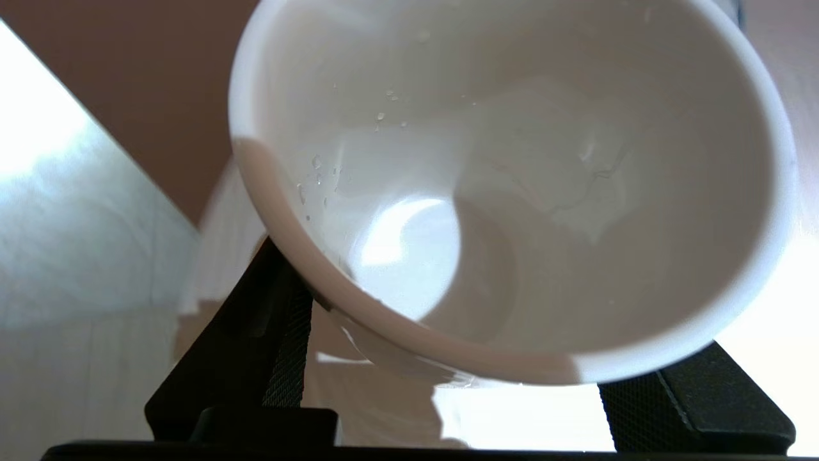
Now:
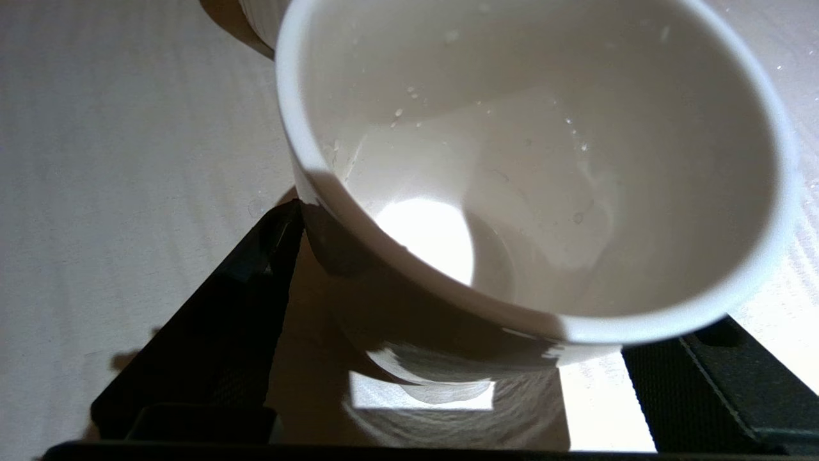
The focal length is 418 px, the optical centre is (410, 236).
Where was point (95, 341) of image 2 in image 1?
out of view
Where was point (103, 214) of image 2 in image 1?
[362, 416]
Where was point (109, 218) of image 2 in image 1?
[366, 420]
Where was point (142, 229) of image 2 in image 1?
[388, 430]
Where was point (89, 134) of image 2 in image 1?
[345, 347]
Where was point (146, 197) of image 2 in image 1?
[387, 403]
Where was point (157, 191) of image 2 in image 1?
[394, 398]
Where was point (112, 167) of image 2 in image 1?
[363, 376]
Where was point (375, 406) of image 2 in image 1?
out of view
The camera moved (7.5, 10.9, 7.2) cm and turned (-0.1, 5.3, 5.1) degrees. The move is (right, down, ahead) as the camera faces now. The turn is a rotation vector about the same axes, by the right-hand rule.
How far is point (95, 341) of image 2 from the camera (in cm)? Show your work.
Same point in image 1: out of view, so can't triangulate
Depth: about 13.4 cm
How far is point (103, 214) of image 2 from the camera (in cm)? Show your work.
Same point in image 1: (362, 416)
Lens distortion: small
With the camera's turn undone = (362, 416) rotated by (0.1, -5.3, -5.1) degrees = (339, 423)
Disparity in x = 339 - 103 = 236 px
Pixels from centre = 339 - 410 = -71 px
Depth = (focal length * move right - pixels from centre * move ahead) / disparity = (418 * 7.5 - (-71) * 7.2) / 236 = (3135 - (-511.2)) / 236 = 3646.2 / 236 = 15.4 cm
